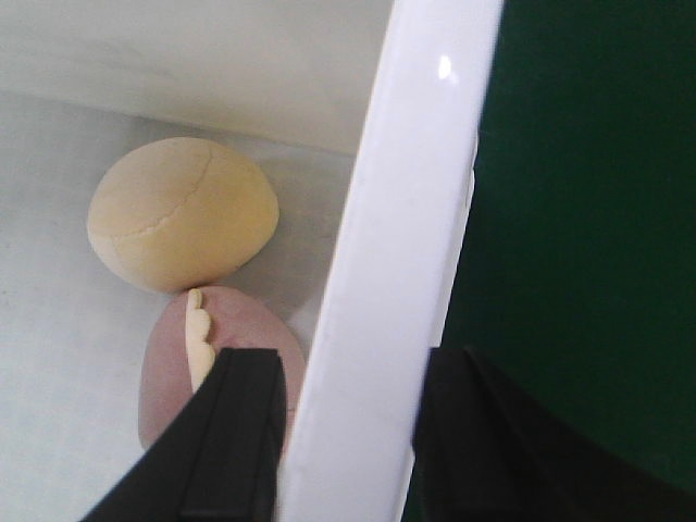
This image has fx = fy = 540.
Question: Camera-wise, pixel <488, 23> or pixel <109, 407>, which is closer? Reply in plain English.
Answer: Pixel <488, 23> is nearer.

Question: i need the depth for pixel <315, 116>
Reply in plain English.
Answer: About 24.7 cm.

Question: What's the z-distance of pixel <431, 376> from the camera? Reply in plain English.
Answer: Estimated at 9.6 cm.

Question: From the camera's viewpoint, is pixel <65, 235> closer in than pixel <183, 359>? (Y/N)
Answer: N.

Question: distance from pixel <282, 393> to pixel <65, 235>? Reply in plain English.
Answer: 28.6 cm or so.

